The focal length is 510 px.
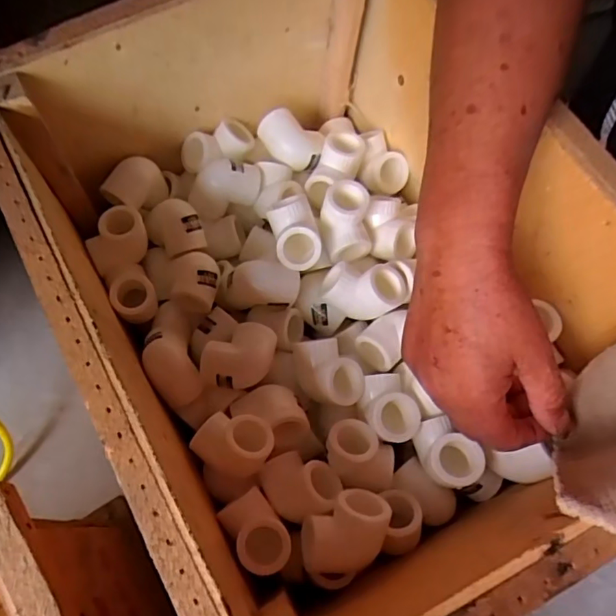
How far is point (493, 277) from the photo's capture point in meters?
0.29

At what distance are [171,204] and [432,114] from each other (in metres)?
0.23

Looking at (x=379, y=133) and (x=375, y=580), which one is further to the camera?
(x=379, y=133)

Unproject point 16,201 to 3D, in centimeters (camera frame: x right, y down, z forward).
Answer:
(-16.4, -6.0, 28.0)

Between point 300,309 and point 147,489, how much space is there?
22.3 cm

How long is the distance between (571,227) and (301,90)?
0.856ft

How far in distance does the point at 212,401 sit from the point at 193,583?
0.609 feet

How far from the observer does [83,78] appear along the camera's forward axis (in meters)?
0.36

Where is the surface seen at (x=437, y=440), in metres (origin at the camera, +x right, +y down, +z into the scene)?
(0.086, 0.090, 0.348)

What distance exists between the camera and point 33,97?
0.35m

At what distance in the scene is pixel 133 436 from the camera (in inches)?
9.13

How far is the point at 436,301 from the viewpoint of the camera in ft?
1.00

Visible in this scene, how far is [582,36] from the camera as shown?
0.28m

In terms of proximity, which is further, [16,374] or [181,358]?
[16,374]

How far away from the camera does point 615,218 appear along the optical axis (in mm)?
302

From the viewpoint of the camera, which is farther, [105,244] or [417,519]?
[105,244]

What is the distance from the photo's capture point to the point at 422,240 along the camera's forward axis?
1.019ft

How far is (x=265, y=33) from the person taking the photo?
418mm

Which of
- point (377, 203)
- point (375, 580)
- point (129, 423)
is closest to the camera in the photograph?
point (129, 423)

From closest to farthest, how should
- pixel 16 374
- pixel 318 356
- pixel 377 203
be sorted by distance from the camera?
pixel 318 356
pixel 377 203
pixel 16 374

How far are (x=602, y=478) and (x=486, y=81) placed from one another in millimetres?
207

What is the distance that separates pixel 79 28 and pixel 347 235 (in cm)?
23.2

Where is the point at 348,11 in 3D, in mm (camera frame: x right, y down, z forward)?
(29, -226, 416)
